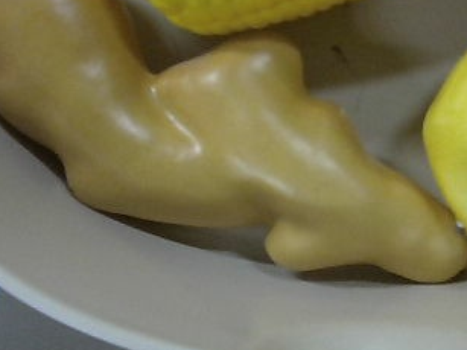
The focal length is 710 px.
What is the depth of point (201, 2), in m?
0.150
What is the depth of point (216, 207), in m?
0.161
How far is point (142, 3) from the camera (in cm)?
17.9
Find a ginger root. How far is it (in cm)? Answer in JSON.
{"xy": [216, 142], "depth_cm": 15.8}
